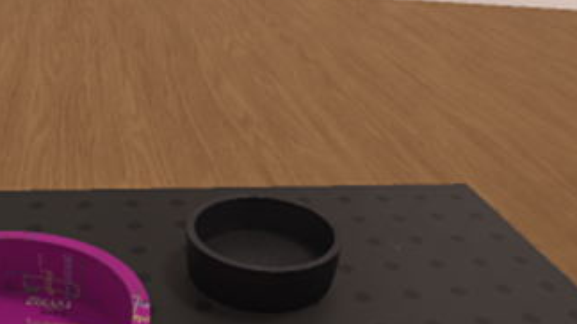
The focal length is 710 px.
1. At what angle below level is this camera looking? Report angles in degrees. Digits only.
23
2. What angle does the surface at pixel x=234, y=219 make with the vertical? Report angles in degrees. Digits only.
4
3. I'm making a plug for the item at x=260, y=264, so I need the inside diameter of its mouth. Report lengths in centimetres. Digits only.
6
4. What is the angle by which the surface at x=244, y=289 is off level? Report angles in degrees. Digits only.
86
